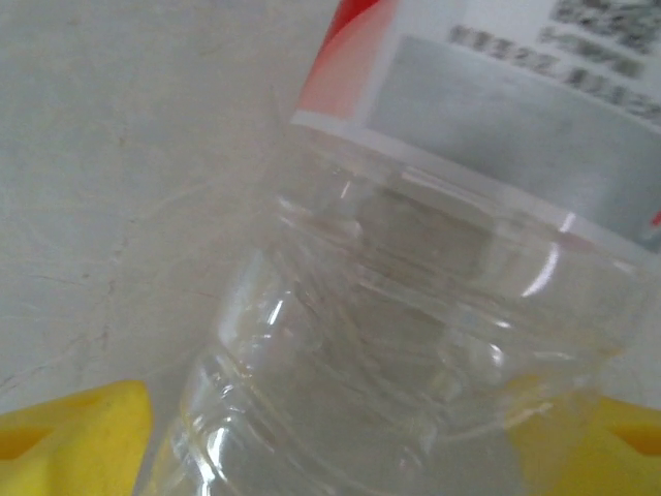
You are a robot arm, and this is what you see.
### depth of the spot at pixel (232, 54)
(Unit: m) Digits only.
0.111

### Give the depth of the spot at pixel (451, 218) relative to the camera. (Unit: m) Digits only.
0.107

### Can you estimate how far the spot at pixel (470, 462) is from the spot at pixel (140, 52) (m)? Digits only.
0.150

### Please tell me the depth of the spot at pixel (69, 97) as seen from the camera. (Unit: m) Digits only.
0.119

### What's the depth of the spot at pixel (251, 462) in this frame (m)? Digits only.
0.119

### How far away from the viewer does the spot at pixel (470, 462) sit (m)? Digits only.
0.114

